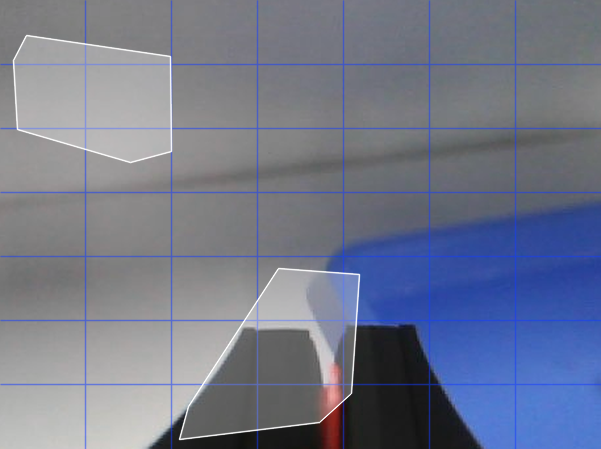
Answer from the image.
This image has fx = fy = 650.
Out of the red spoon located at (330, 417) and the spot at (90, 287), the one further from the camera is the spot at (90, 287).
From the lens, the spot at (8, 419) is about 33 centimetres away.
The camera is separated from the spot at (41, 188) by 54 centimetres.
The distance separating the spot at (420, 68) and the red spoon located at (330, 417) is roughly 53 centimetres.
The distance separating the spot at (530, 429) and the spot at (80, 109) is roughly 40 centimetres.
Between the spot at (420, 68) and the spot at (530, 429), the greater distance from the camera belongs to the spot at (420, 68).
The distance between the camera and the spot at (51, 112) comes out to 51 centimetres.
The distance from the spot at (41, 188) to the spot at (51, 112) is 7 centimetres.
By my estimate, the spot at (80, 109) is 52 centimetres from the camera.
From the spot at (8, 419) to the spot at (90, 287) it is 11 centimetres.
